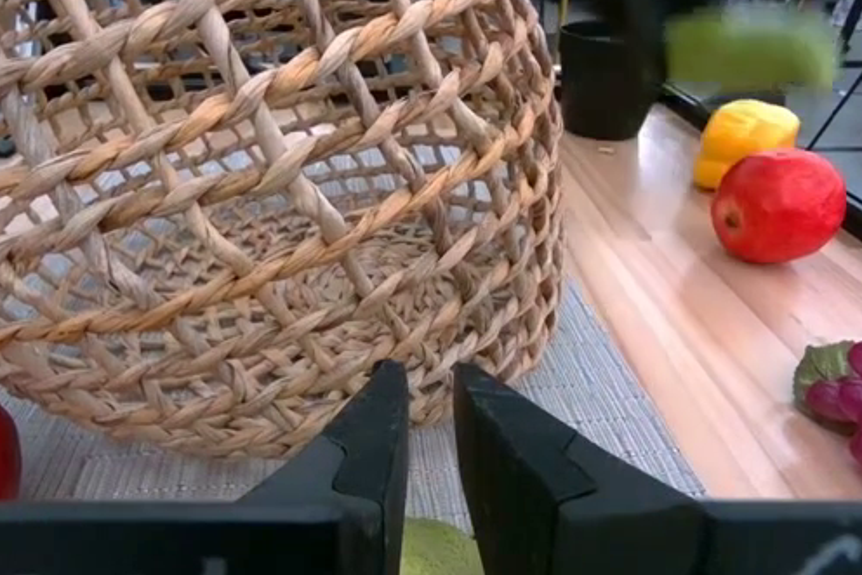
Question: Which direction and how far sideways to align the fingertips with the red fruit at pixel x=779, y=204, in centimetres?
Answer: right by 24 cm

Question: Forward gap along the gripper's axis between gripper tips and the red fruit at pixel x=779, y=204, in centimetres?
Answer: 25 cm

